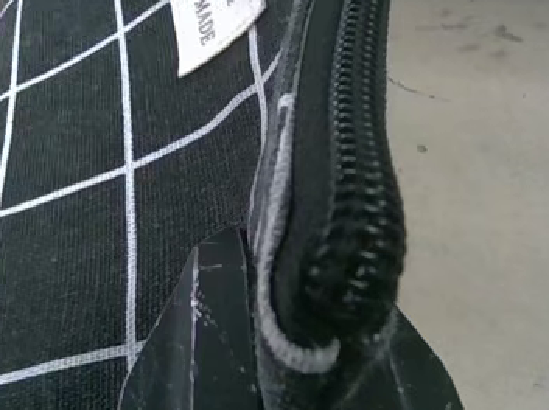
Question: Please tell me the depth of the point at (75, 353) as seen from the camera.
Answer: 10.8 cm

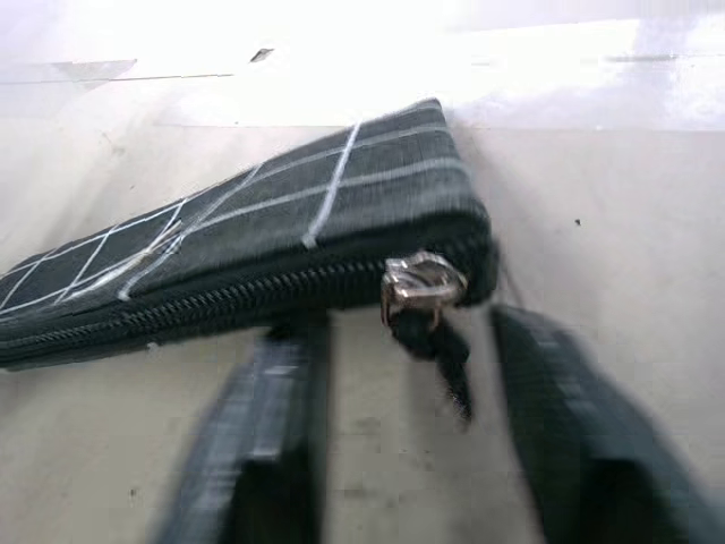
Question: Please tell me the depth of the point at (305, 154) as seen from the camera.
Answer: 14.3 cm

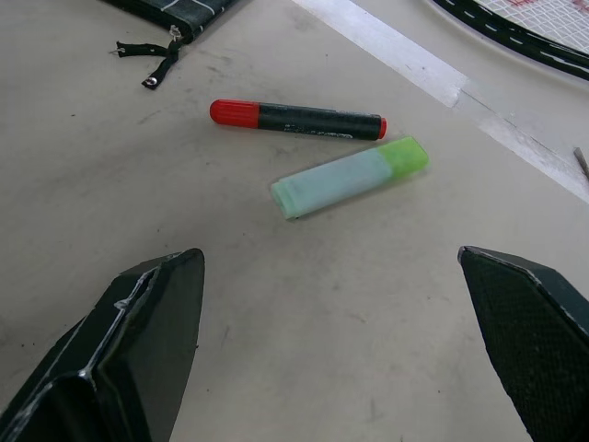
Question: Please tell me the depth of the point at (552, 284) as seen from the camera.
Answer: 6.8 cm

